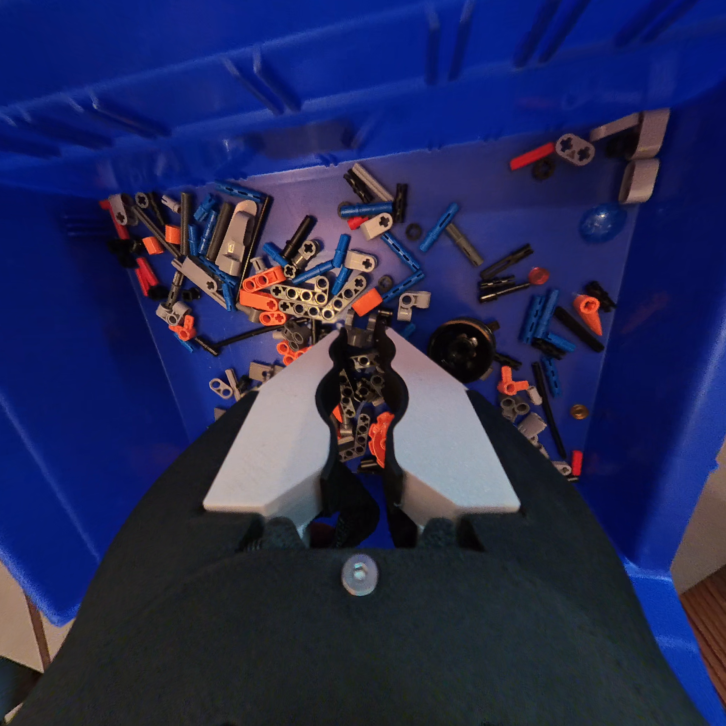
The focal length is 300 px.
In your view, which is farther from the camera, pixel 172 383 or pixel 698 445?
pixel 172 383

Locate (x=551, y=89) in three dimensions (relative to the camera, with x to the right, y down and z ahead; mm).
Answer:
(58, -84, 93)

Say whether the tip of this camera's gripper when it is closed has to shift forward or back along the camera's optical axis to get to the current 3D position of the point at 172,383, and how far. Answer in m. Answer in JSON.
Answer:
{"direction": "forward", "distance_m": 0.055}

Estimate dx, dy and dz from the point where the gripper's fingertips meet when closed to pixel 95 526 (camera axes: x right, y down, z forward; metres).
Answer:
(-0.144, 0.103, 0.012)

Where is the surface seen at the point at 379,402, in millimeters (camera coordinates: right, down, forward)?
(10, 24, 182)

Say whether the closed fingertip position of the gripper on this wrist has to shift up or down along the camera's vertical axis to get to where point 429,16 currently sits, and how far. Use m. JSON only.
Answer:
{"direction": "up", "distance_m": 0.057}

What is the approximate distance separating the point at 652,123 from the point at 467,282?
3.22 inches

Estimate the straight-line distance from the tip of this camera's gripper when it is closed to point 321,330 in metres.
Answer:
0.029

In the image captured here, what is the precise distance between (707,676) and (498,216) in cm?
19.4

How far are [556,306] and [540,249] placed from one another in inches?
1.11

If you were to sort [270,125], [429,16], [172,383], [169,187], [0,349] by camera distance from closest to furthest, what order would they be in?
[429,16]
[270,125]
[0,349]
[169,187]
[172,383]

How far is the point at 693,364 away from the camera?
0.109 m

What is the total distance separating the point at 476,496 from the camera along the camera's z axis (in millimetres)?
65

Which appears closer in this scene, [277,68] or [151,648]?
[151,648]

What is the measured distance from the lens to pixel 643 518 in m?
0.136

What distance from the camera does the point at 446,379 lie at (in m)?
0.099

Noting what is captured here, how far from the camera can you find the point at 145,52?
0.220 ft

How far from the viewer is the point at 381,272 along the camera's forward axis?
0.514ft

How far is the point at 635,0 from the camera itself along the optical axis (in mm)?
64

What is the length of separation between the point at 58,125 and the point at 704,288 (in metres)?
0.213

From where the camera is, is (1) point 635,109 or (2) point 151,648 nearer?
(2) point 151,648

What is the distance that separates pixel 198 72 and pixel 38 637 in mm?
855

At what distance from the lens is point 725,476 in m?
0.171

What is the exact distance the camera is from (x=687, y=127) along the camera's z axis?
10.6 centimetres

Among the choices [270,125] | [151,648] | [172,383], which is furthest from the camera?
[172,383]

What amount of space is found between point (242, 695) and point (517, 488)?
0.191ft

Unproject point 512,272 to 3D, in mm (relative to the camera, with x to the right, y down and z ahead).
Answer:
(72, -44, 146)
